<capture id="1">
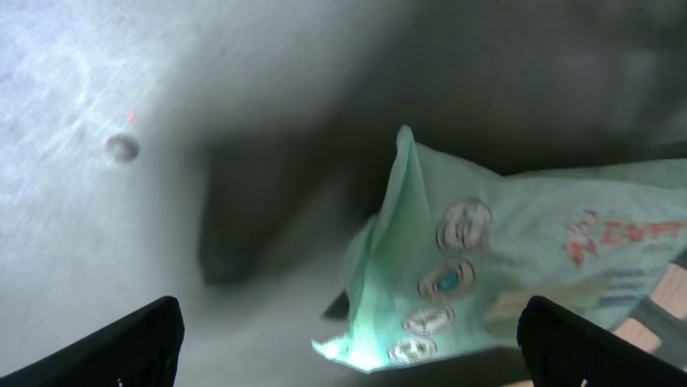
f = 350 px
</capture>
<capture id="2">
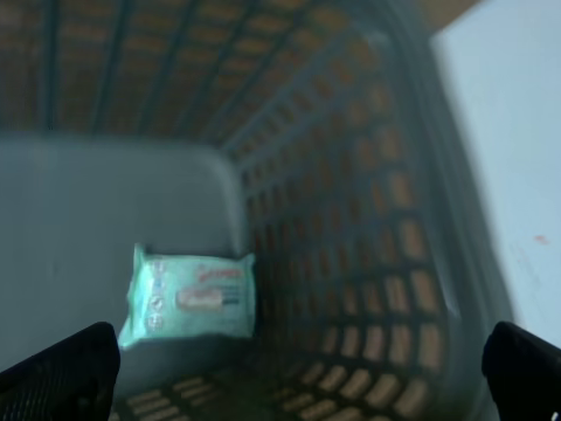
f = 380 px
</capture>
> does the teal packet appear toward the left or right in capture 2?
Left.
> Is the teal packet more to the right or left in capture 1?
Right.
